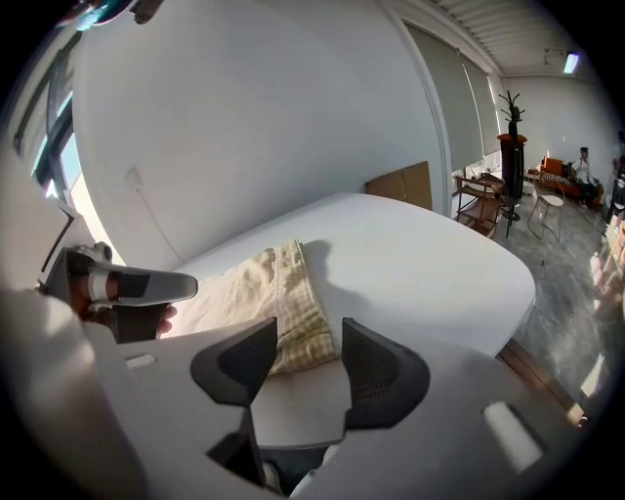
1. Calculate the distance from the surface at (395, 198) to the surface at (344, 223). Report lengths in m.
0.723 metres
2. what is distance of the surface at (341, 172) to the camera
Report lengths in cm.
69.5 centimetres
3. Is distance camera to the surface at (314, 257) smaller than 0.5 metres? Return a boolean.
true
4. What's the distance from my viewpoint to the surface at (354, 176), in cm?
72.3 centimetres
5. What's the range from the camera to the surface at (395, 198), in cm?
81.9 centimetres
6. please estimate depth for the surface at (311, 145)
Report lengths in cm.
60.8 centimetres
